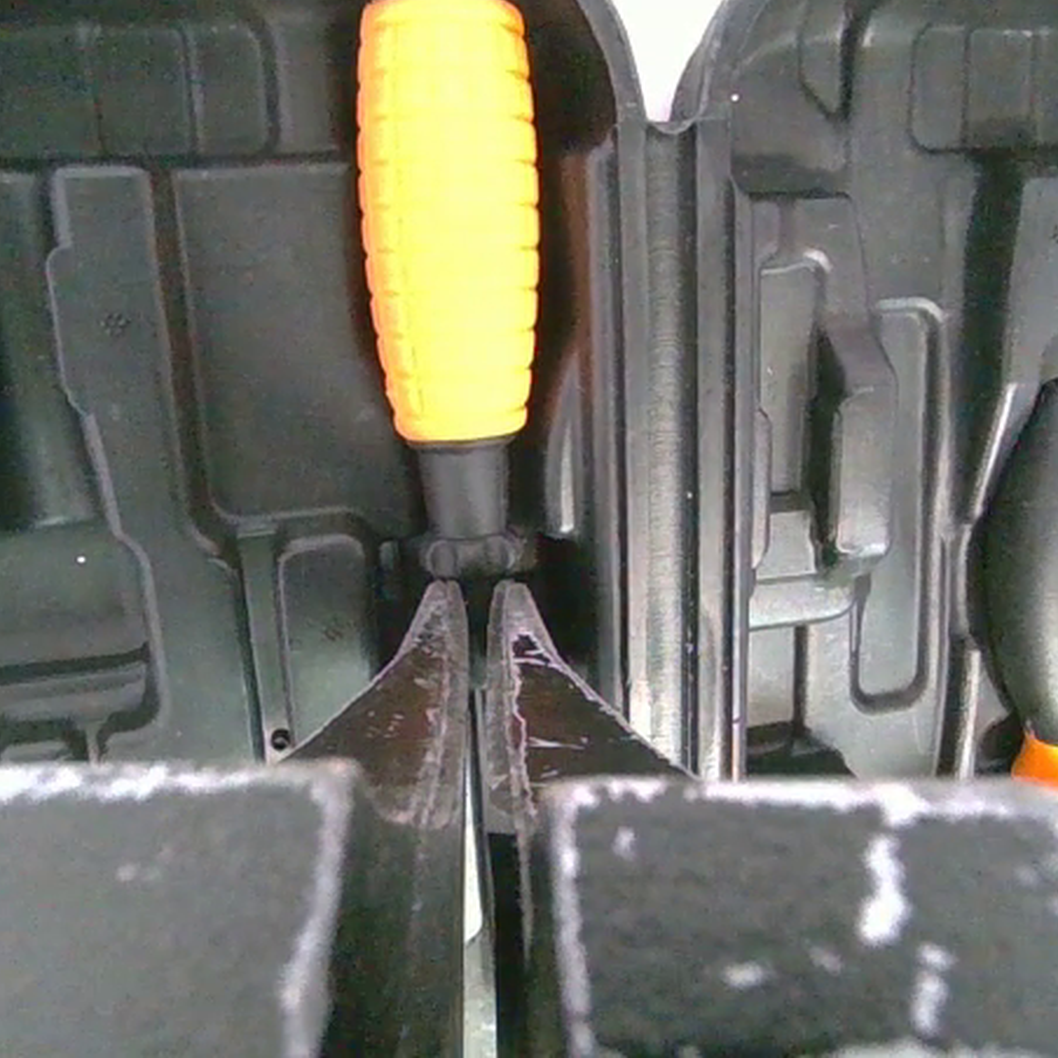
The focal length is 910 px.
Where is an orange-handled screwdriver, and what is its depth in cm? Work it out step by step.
Position in the image: (448, 216)
Edge pixels: (366, 283), (539, 283)
Size in pixels = 539 − 366 = 173 px
Physical size ≈ 2.3 cm
Depth = focal length × physical size ÷ size in pixels = 910 × 2.3 ÷ 173 = 12.1 cm
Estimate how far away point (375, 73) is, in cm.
11.3
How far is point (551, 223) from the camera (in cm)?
12.6
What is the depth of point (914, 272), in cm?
14.7
